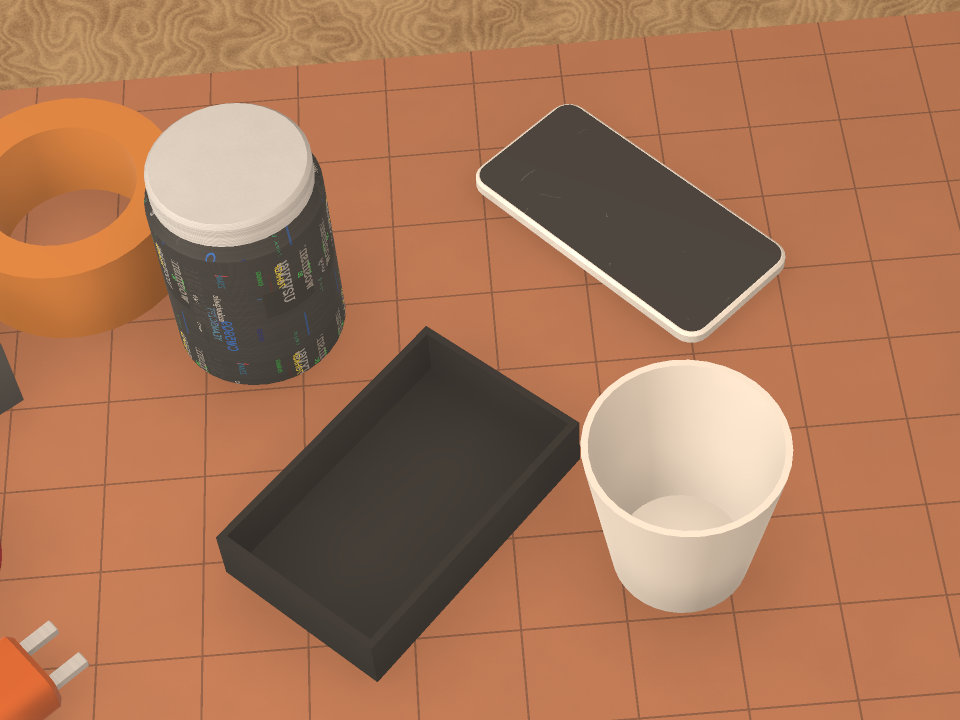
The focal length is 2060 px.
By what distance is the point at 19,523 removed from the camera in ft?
3.138

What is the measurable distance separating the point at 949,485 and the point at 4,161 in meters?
0.486

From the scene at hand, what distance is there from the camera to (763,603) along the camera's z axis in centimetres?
91.3

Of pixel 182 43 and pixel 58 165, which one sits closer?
pixel 58 165

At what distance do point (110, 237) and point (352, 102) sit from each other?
0.173 m

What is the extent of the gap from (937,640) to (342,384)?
30.3cm

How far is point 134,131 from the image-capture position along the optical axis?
1.031 meters

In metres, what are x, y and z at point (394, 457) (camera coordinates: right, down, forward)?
(-0.040, 0.046, 0.964)

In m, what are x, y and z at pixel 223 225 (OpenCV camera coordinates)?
(-0.112, -0.059, 0.898)

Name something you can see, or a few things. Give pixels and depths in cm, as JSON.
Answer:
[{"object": "cup", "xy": [685, 478], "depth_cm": 93.4}, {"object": "tray", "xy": [400, 501], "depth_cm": 95.0}]

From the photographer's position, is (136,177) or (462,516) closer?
(462,516)

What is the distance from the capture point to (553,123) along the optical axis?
3.520 feet

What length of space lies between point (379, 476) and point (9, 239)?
215 millimetres

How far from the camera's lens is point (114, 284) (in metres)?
0.996

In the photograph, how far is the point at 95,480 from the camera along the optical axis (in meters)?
0.968

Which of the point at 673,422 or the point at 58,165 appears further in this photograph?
the point at 58,165

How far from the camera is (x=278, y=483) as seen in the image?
0.926 meters

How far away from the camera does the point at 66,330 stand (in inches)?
39.88
